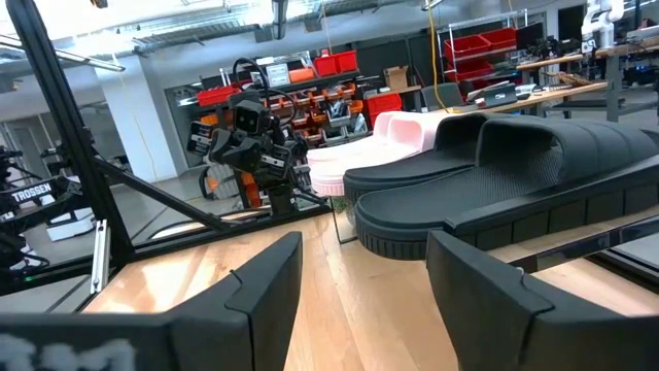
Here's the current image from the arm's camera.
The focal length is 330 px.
### Estimate the camera's range to the pink slide at (402, 138). (Unit: m) Just the number.
0.414

### So how far away from us is the wide strap at (602, 145) in this picture in m? Just the number.
0.191

### How far is the wide strap at (602, 145) displaced sideways from the gripper fingers in m? Just the number. Positive means left.
-0.148

### By how much, and which way, is the pink slide at (402, 138) off to the side of the gripper in m? Just the number. Count left as positive.
-0.077

### Based on the wrist camera, what up or down move of the end effector aligns it with the wide strap at (602, 145) in m? Just the number. Count down as positive.
-0.011

